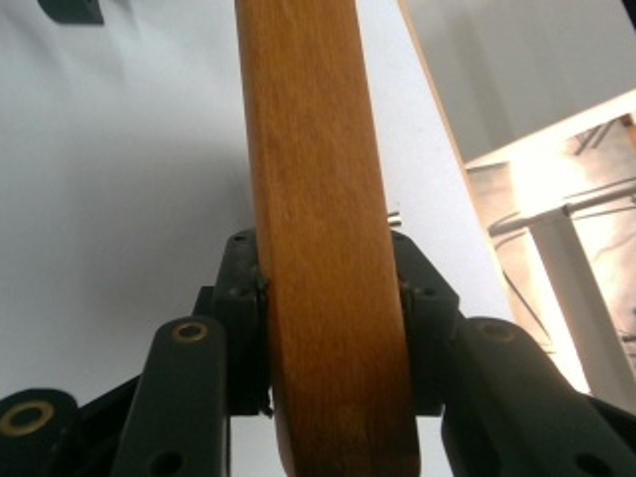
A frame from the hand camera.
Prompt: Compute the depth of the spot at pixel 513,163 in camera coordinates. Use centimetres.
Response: Somewhere near 252.5 centimetres.

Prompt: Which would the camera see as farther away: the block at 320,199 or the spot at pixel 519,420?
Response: That's the block at 320,199.

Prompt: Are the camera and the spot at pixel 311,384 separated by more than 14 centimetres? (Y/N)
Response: N

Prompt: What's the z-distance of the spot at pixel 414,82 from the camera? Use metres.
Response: Around 0.426 metres.

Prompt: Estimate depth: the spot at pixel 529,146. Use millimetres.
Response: I'd estimate 1765 millimetres.

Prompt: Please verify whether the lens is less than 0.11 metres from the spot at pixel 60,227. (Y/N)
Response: N

